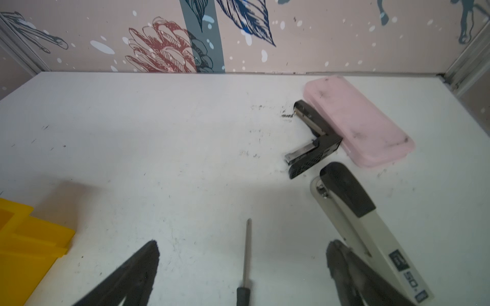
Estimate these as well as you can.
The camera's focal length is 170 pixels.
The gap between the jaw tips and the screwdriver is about 13 cm.
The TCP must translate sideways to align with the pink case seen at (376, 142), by 21 cm to the right.
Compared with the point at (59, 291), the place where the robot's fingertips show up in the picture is higher.
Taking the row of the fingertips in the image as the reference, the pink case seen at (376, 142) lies above it.
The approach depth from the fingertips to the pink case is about 18 cm.
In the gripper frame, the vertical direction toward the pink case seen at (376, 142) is down.
